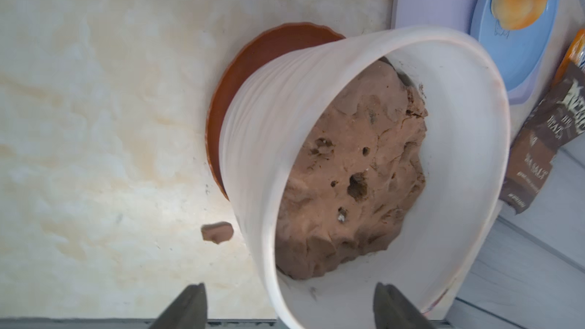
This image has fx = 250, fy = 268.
[INFO] fingertips to the brown saucer at (239, 78): 4.1 cm left, 3.8 cm up, 18.0 cm forward.
